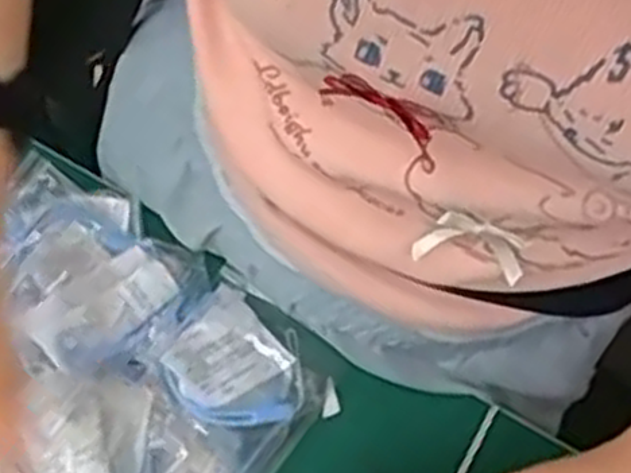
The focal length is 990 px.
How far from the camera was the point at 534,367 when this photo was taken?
0.532m

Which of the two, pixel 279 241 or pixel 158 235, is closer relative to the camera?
pixel 279 241

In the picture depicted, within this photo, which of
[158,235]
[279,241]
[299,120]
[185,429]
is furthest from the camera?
[158,235]

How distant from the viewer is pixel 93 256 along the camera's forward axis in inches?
21.59

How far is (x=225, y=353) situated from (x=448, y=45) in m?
0.294

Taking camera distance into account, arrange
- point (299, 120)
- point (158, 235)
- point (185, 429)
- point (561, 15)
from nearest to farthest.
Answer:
1. point (561, 15)
2. point (299, 120)
3. point (185, 429)
4. point (158, 235)

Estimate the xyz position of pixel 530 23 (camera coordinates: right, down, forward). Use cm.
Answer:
(5.3, -5.3, 25.6)

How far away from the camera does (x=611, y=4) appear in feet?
0.808

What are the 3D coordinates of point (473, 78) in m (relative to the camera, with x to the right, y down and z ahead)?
(0.041, -0.042, 0.271)

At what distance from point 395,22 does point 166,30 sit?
0.736 feet

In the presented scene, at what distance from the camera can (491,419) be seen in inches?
22.06

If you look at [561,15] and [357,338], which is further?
[357,338]

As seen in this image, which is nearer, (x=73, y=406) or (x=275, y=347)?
(x=73, y=406)

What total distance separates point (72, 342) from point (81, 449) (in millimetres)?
58

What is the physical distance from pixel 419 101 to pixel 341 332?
23.2 cm

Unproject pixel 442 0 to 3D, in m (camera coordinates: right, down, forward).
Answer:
(0.032, -0.060, 0.259)

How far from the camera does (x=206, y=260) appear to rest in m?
0.559

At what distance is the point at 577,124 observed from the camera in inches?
10.63

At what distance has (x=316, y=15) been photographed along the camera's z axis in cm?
27.7

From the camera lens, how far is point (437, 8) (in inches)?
10.29

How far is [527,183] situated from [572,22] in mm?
79

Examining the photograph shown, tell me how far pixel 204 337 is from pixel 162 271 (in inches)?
1.70

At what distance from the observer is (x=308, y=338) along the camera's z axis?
1.822 feet
